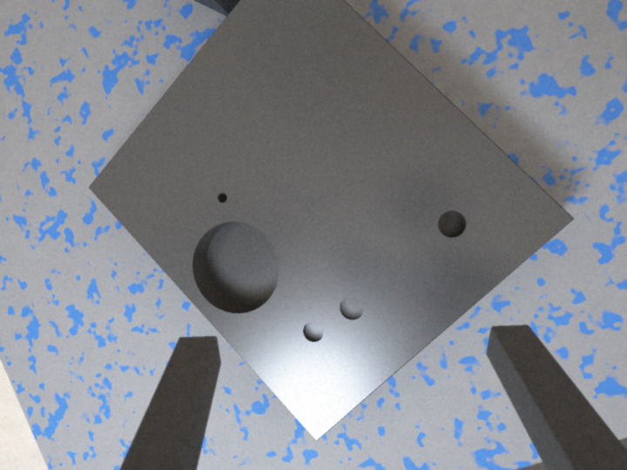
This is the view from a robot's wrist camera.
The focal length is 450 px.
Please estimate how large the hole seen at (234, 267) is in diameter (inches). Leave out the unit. 2
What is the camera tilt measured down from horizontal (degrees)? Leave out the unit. 76
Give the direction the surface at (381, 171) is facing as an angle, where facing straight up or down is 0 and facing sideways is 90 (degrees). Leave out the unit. 0
